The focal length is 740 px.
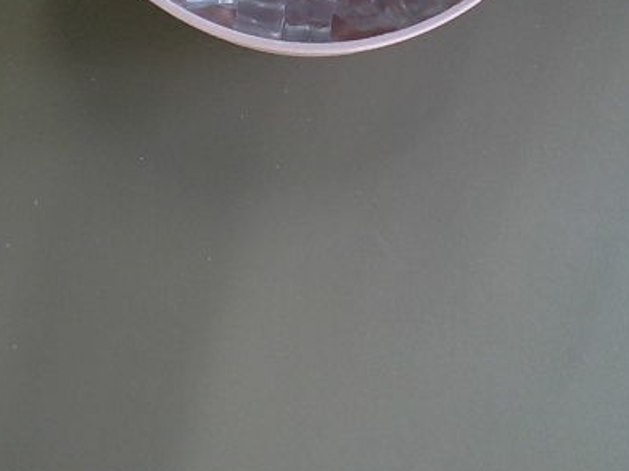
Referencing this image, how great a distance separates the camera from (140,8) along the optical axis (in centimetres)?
35.1

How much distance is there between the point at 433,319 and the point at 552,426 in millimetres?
77

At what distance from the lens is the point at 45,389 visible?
1.151ft

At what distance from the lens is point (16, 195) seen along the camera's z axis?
349 millimetres

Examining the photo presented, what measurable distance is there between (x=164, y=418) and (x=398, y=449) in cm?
11.2

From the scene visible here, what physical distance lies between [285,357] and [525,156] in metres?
0.15

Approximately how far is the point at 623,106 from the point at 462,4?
13.7 centimetres

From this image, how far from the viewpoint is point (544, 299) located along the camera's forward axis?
1.182 feet

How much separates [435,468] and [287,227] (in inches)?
5.34

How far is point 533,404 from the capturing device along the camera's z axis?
14.20 inches

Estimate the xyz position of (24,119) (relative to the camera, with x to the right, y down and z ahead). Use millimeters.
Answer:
(-137, -55, 349)

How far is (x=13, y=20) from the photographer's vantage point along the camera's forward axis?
1.141 feet

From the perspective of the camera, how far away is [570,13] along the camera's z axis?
0.36 metres

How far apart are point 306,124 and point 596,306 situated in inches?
6.45

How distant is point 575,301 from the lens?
0.36 metres

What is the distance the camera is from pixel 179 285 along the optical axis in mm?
353

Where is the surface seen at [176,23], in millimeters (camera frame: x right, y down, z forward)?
(-66, -101, 352)

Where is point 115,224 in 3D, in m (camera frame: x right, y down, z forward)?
(-0.095, -0.005, 0.351)
